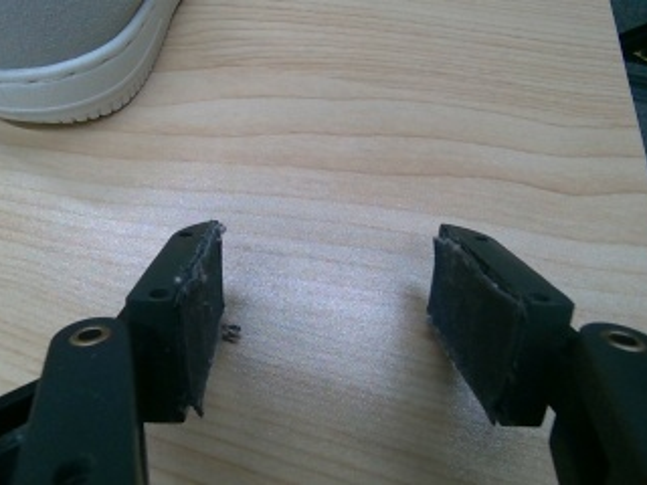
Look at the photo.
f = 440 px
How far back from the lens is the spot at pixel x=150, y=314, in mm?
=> 63 millimetres
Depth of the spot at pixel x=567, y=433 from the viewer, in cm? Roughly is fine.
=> 7 centimetres
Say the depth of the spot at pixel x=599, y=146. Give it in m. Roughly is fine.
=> 0.14 metres
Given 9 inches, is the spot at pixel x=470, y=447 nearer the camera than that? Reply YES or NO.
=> YES
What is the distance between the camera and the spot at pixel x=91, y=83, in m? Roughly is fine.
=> 0.12 metres
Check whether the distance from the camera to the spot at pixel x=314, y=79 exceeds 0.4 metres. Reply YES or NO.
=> NO
